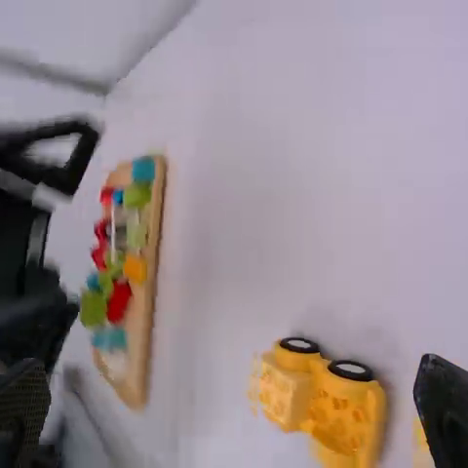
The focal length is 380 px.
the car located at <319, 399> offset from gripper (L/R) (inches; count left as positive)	-2.3
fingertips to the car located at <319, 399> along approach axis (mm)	107
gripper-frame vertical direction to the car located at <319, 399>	down
